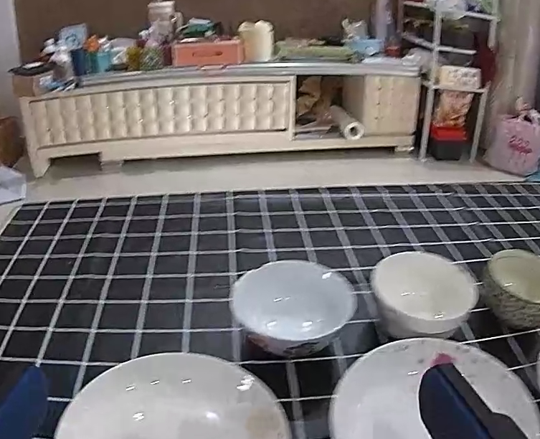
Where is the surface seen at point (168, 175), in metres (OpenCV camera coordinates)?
(-0.411, -0.182, 1.760)

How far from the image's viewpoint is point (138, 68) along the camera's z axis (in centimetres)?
162.5

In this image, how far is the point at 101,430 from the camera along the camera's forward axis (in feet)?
0.991

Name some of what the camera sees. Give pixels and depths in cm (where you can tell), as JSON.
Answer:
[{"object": "cream bowl", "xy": [423, 292], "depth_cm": 47.0}, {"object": "green bowl", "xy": [523, 288]}, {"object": "pink-flowered plate", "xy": [382, 414], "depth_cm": 34.7}, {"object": "black grid-checked table", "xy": [117, 270], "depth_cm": 52.6}, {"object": "cluttered cream cabinet", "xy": [217, 112], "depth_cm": 178.1}, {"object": "white-blue bowl", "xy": [294, 303], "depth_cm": 45.0}]

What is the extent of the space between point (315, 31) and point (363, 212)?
5.227 ft

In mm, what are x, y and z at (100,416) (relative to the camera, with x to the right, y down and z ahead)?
(-136, 161, 313)

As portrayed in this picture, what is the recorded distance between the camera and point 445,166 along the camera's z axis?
1.943 meters

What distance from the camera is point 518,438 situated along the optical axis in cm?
7.4

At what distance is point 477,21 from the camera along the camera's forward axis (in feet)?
5.545

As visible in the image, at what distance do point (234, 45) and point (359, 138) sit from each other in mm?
689

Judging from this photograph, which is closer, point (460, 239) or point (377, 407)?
point (377, 407)

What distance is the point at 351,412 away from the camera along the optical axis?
0.336 m

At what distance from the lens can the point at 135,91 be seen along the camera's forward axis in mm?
1664

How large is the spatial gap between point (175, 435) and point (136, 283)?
234 millimetres

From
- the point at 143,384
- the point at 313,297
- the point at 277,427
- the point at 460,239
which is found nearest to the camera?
the point at 277,427

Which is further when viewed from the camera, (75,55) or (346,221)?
(75,55)

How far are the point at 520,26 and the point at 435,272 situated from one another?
6.125 feet

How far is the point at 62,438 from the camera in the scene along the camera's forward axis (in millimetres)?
279
